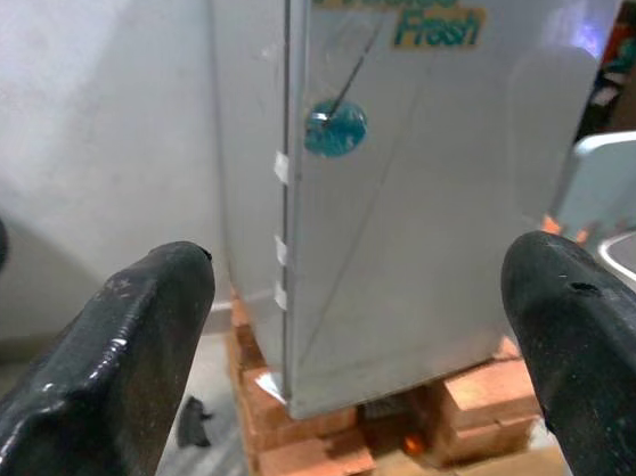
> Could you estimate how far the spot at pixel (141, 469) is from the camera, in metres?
0.071
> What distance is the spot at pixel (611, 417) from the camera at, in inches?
2.5
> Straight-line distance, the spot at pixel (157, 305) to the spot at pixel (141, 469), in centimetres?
2.5
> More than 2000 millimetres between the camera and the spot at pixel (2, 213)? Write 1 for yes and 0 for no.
0
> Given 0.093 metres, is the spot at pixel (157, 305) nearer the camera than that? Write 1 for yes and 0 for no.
1
